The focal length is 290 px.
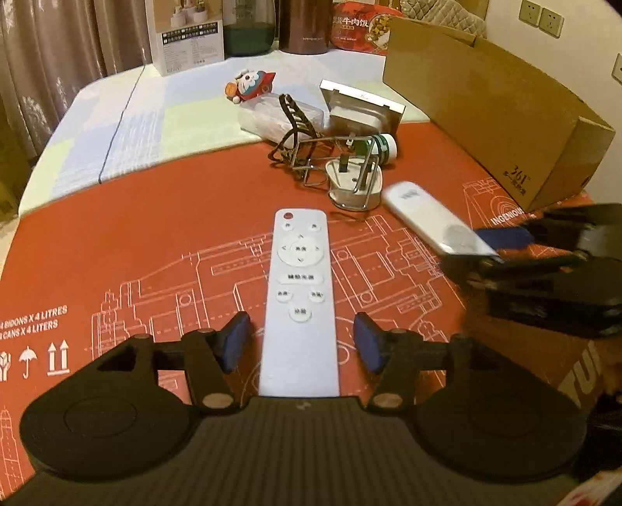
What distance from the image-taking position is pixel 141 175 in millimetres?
263

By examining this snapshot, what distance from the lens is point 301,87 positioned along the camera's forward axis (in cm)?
40.1

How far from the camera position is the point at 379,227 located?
0.230 metres

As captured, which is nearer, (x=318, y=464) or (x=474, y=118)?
(x=318, y=464)

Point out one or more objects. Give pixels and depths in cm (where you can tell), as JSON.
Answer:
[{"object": "small green-and-white bottle", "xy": [383, 144], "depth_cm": 26.1}, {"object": "large open cardboard box", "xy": [494, 105], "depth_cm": 24.7}, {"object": "white plug", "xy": [354, 183], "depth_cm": 23.6}, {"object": "toy", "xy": [251, 84], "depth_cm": 32.5}, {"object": "wire rack", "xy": [334, 156]}]

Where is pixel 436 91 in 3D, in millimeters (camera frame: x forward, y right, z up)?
(331, 184, 216)

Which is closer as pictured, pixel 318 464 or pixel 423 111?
pixel 318 464

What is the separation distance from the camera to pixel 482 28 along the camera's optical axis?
624 mm

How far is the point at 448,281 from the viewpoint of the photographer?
0.654ft

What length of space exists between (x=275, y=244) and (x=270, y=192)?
6.7 cm

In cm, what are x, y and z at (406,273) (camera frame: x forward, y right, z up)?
(20.3, 7.5, -1.9)

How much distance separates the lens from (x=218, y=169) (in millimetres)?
268

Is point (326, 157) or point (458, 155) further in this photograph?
point (458, 155)

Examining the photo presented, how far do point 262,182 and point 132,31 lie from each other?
4.391ft

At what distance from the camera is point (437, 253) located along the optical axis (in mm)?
211

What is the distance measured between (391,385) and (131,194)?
0.274m

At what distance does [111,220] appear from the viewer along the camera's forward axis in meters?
0.223

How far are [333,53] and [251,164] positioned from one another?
453mm
